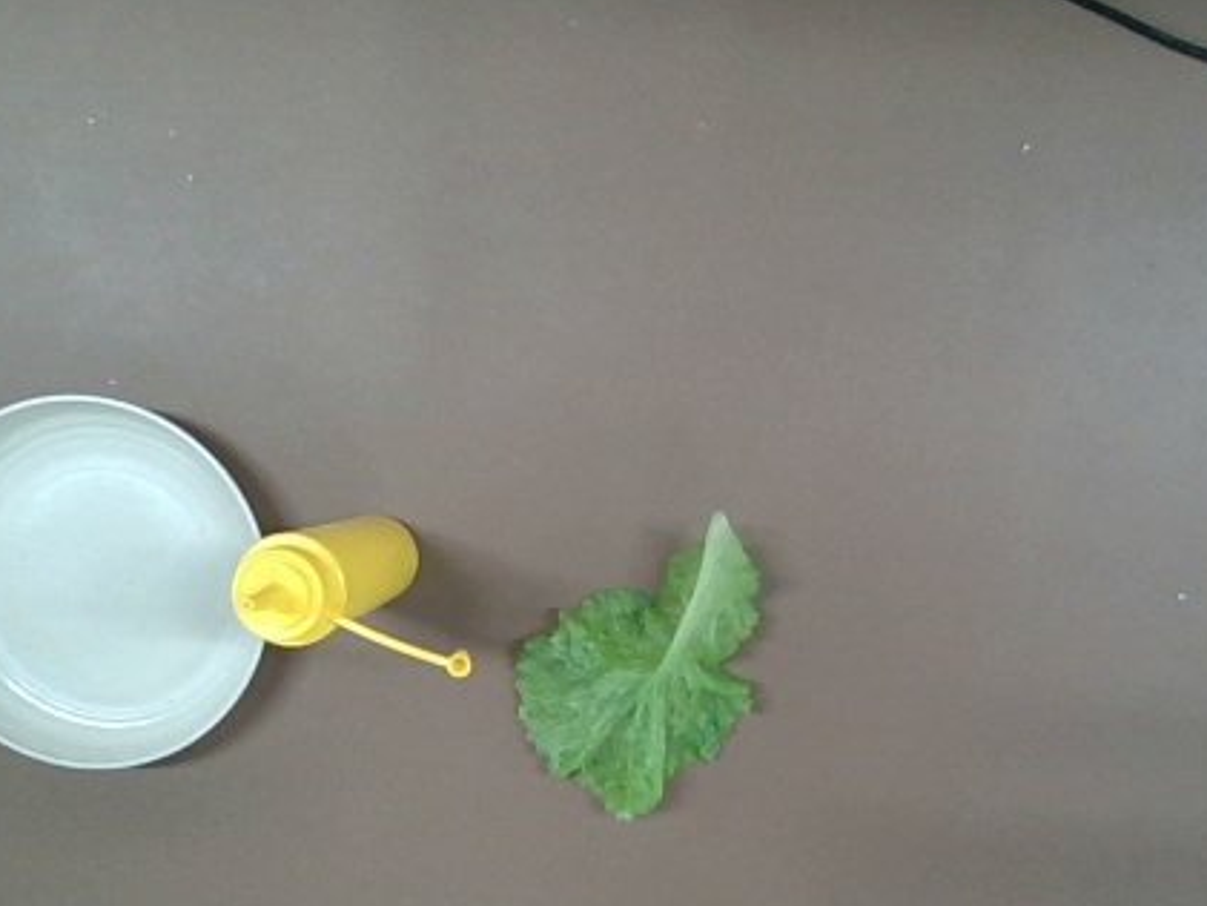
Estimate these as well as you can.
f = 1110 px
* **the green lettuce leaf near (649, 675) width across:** 0.140 m.
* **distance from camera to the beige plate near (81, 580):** 0.598 m.
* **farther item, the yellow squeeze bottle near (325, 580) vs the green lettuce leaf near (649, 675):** The green lettuce leaf.
